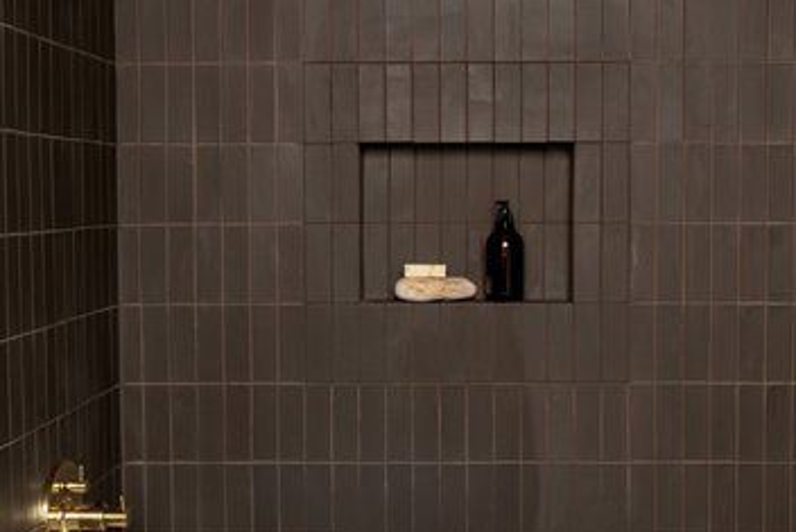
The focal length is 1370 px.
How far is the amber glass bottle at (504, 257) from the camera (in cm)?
261.5
